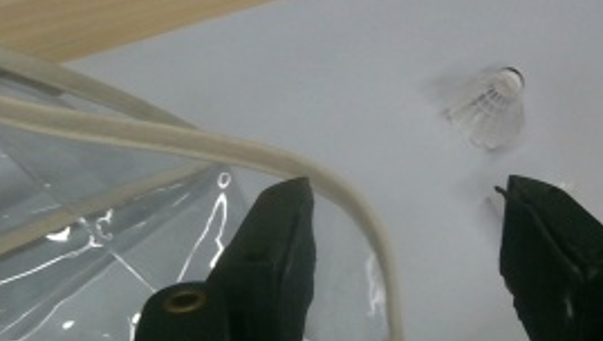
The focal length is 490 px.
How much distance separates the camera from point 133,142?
0.572ft

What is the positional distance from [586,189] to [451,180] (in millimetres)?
124

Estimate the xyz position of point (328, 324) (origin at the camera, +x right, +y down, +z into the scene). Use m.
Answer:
(0.019, 0.104, 0.325)

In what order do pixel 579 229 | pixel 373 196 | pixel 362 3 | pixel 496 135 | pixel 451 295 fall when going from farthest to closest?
pixel 362 3 > pixel 496 135 > pixel 373 196 > pixel 451 295 > pixel 579 229

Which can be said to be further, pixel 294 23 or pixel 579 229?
pixel 294 23

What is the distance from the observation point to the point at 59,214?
1.089 feet

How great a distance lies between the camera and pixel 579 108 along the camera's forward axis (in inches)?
16.67

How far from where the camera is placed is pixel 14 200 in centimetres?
33.6

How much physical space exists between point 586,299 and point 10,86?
219 mm

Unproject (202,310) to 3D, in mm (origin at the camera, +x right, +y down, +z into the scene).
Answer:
(-13, 19, 69)

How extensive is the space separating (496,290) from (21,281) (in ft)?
1.039

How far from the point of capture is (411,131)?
15.50 inches

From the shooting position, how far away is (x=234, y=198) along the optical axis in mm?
354

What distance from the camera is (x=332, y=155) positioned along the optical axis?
0.376 metres

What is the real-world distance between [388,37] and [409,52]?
0.023 metres

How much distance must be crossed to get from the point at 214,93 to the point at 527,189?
32.3cm

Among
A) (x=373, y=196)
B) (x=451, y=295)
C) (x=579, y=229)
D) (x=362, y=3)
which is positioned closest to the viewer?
(x=579, y=229)

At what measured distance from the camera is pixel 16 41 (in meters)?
0.398

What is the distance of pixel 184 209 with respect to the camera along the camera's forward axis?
344mm

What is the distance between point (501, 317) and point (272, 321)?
0.318 m

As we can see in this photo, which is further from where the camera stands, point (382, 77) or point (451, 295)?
point (382, 77)

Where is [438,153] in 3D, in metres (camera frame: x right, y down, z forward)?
(0.112, -0.014, 0.388)

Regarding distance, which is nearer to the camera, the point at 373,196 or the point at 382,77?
the point at 373,196
